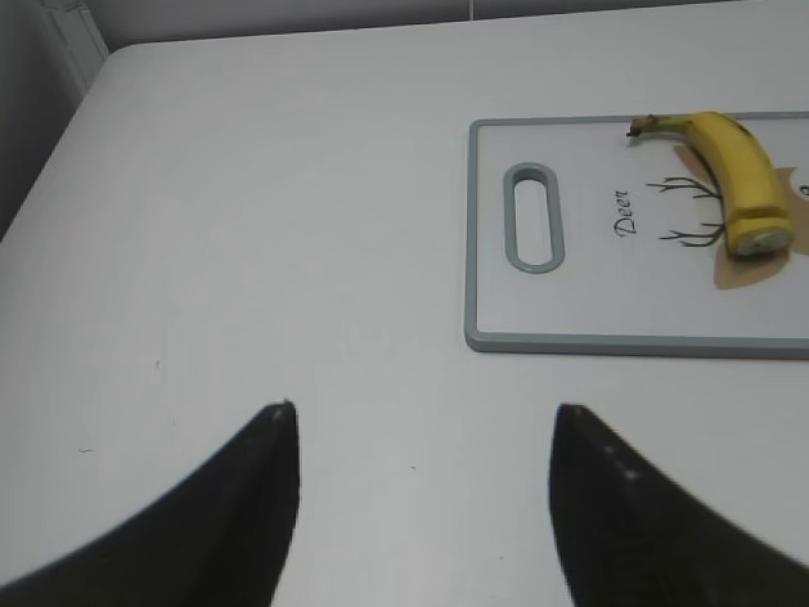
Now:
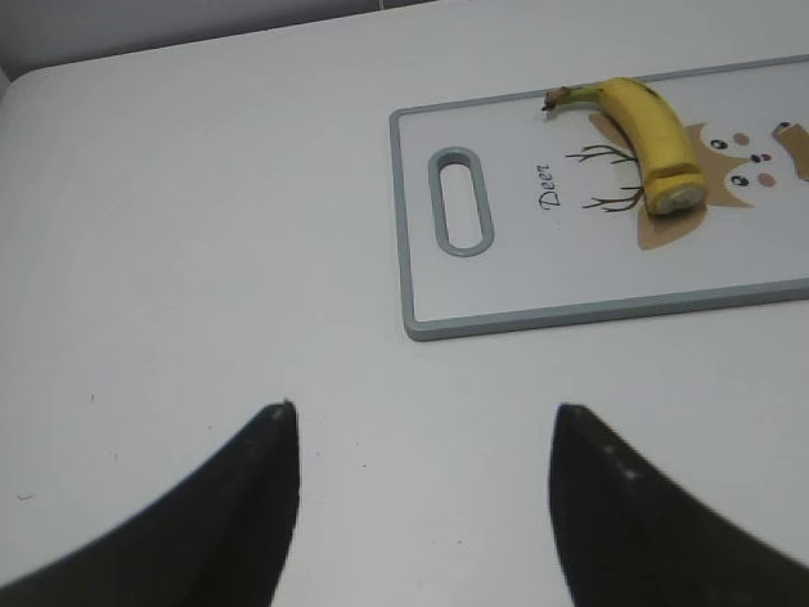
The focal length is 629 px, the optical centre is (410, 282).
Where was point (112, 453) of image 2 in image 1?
[171, 420]
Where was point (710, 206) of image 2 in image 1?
[794, 253]
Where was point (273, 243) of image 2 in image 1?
[343, 237]
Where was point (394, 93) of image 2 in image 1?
[477, 103]
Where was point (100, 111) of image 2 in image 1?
[192, 90]
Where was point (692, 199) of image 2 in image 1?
[776, 244]
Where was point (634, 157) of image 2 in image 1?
[718, 194]
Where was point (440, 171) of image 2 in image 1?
[515, 186]
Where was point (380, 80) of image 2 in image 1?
[464, 89]
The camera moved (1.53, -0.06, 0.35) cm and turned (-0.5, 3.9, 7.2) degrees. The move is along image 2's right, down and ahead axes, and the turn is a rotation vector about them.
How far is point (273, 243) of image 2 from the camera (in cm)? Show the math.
In image 1: (343, 237)
Lens distortion: small
With the camera's turn undone = (343, 237) rotated by (0.5, -3.9, -7.2) degrees = (294, 243)
Shift in x = 294 − 273 = 21 px
Pixels from centre = 294 − 410 = -116 px
Depth = (focal length × move right − pixels from centre × move ahead) / shift = (629 × 1.53 − (-116) × 0.35) / 21 = (962.37 − (-40.6)) / 21 = 1002.97 / 21 = 47.8 cm
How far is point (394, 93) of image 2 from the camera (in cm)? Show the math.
In image 1: (477, 103)
Lens distortion: small
With the camera's turn undone = (477, 103) rotated by (0.5, -3.9, -7.2) degrees = (411, 93)
Shift in x = 411 − 394 = 17 px
Pixels from centre = 411 − 410 = 1 px
Depth = (focal length × move right − pixels from centre × move ahead) / shift = (629 × 1.53 − 1 × 0.35) / 17 = (962.37 − 0.35) / 17 = 962.02 / 17 = 56.6 cm
